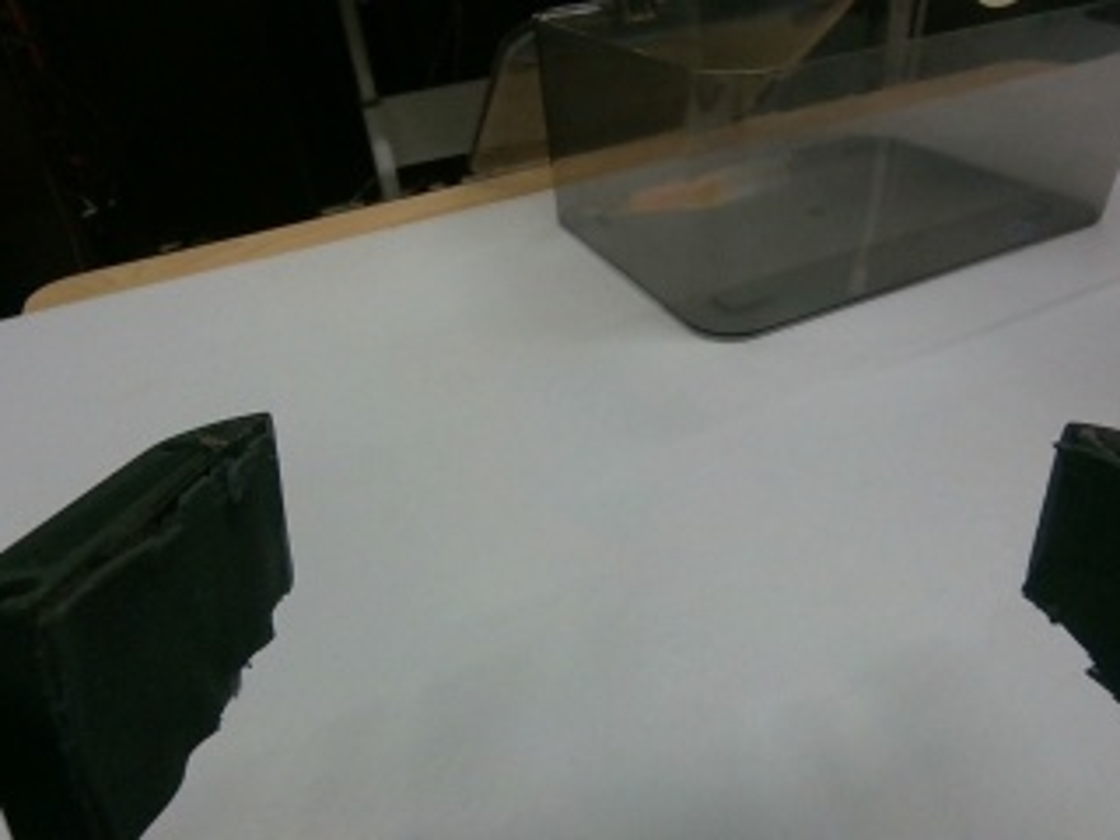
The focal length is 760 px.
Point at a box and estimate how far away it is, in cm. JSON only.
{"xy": [817, 148], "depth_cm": 26.1}
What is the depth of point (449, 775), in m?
0.166
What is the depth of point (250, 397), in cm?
29.1
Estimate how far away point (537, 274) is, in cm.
35.5
